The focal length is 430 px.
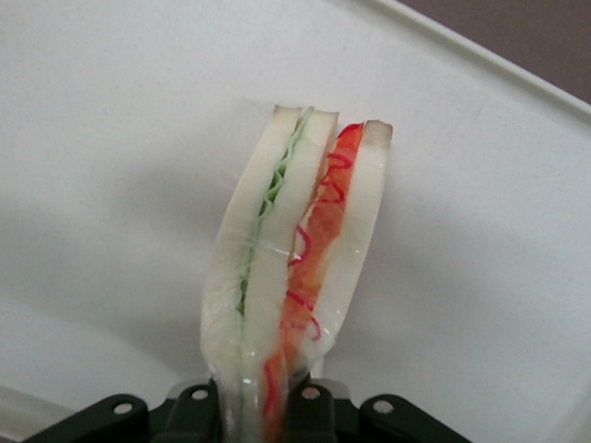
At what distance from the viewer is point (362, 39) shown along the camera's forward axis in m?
0.182

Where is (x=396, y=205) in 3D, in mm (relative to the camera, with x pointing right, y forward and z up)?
(47, 200, 7)

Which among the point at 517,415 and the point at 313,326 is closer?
the point at 313,326

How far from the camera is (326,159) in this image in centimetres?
16.4

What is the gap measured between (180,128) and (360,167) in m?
0.084

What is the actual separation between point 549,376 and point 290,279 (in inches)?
6.89

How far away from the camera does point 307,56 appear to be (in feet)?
0.603

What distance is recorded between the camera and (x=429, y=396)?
0.745 feet

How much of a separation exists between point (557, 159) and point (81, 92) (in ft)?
0.705

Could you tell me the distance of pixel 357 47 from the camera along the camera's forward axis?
7.20 inches

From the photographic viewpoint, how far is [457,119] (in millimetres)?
190

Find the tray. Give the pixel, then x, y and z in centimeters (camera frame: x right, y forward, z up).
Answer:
(77, 172), at (-9.9, 19.7, 2.2)

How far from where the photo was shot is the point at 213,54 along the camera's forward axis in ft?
0.602

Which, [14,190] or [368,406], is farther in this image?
[14,190]

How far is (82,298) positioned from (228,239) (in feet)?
0.375

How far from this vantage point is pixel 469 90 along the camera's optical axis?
18.7cm

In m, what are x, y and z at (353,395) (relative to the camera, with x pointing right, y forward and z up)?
(0.031, 0.227, -0.092)

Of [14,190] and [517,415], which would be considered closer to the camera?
[14,190]
